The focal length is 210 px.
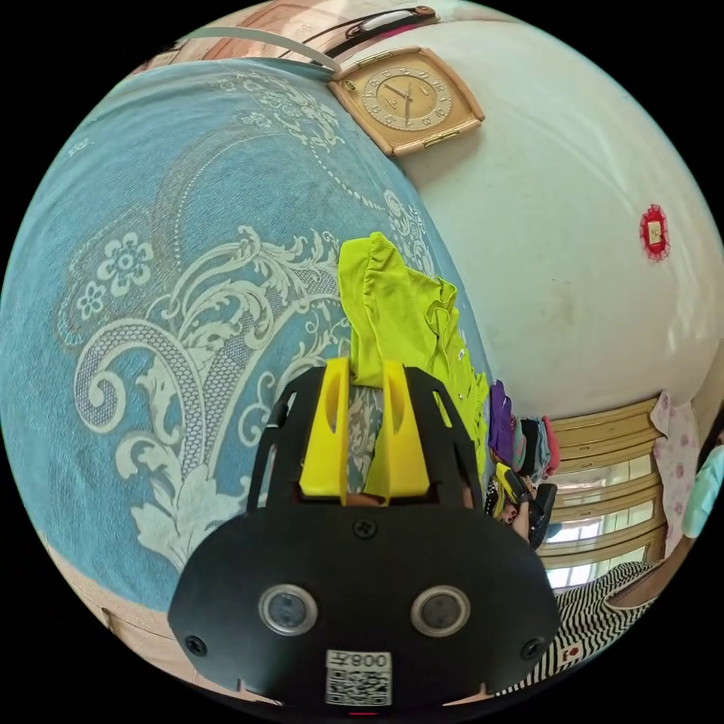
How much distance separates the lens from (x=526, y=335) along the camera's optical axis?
39.45 inches

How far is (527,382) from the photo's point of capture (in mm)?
1260

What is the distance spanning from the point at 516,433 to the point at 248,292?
170.9cm

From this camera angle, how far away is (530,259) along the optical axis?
0.699 metres

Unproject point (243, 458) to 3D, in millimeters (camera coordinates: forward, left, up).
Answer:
(126, 84, -63)

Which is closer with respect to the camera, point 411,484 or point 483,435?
point 411,484

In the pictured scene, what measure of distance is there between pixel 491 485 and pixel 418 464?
47.99 inches

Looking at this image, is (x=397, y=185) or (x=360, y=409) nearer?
(x=360, y=409)

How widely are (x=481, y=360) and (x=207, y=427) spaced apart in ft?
3.665

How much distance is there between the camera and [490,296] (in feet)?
3.014

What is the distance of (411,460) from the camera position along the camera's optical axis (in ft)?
0.230

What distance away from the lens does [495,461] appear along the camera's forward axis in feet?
3.308

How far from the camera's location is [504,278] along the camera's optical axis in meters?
0.825

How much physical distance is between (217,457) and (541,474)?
1.846 meters

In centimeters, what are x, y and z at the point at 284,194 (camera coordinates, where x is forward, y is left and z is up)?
(18.5, 9.1, 19.9)

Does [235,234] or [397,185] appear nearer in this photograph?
[235,234]

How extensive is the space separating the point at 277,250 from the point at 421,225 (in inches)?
23.17

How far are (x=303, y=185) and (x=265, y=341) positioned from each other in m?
0.226

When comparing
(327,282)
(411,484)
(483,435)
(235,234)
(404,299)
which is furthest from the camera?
(483,435)

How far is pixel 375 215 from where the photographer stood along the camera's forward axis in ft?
1.155

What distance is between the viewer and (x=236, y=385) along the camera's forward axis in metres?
0.133

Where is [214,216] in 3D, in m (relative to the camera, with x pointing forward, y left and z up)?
(0.123, 0.126, 0.128)

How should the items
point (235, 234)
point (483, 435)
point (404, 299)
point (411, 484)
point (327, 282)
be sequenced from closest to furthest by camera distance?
point (411, 484)
point (235, 234)
point (327, 282)
point (404, 299)
point (483, 435)
